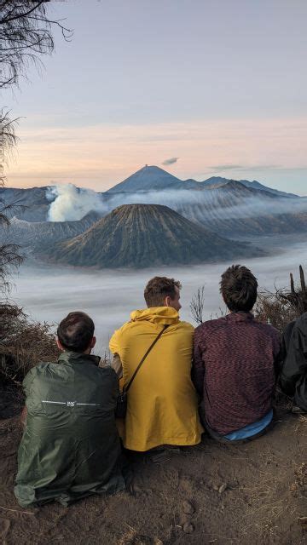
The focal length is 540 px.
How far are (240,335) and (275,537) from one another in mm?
1214

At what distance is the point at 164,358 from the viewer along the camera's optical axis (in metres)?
3.57

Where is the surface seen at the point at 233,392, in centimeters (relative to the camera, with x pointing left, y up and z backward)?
(-53, -81, -361)

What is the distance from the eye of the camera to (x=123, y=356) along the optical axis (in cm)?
359

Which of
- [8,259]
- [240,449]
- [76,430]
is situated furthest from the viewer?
[8,259]

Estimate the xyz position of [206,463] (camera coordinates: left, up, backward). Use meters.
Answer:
(-0.36, -1.30, -3.67)

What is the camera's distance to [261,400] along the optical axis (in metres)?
3.68

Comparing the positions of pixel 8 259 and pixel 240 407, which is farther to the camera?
pixel 8 259

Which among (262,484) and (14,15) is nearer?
(262,484)

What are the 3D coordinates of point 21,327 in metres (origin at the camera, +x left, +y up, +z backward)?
(2.25, -0.94, -9.21)

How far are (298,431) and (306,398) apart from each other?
0.82ft

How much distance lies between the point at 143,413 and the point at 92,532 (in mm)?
778

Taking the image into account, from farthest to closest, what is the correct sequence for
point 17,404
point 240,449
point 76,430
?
point 17,404
point 240,449
point 76,430

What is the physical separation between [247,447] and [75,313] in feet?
5.25

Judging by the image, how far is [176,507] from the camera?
3289mm

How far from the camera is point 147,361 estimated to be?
3.55 metres

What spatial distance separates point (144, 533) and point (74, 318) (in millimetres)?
1304

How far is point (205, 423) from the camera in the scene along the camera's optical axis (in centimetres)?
382

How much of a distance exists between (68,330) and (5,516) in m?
1.17

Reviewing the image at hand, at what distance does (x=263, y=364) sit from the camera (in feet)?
11.8

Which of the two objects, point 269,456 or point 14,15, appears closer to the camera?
point 269,456

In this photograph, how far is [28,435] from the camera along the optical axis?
329 centimetres

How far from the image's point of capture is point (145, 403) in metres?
3.54
